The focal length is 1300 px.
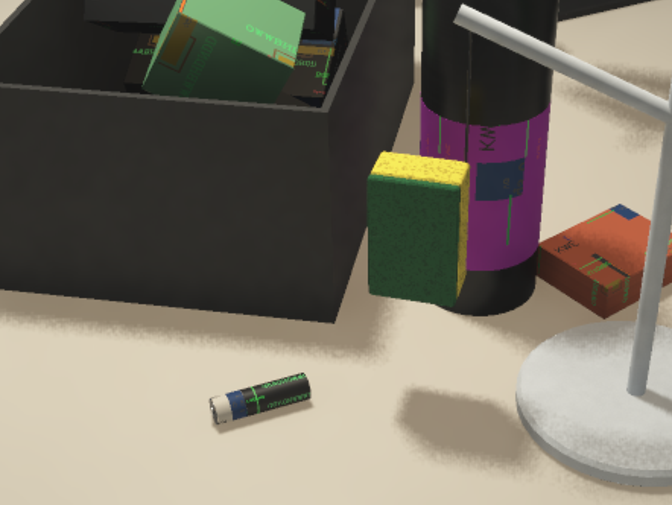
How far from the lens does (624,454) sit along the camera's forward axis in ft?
2.599

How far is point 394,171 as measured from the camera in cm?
77.5

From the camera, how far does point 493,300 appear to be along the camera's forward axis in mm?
928

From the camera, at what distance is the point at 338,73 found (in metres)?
0.881

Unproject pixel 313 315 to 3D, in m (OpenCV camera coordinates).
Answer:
(-0.016, 0.045, 0.932)

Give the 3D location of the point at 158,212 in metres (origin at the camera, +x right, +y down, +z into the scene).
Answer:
(-0.123, -0.028, 0.908)

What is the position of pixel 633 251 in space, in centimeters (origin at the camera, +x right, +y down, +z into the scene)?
(21.8, -0.1, 94.7)

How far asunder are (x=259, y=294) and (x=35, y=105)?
7.88 inches

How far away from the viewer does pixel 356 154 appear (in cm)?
95.8

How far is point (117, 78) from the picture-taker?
118.4 centimetres

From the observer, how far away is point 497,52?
2.684ft

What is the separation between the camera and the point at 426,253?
78.7 centimetres

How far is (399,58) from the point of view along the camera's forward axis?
3.695 ft
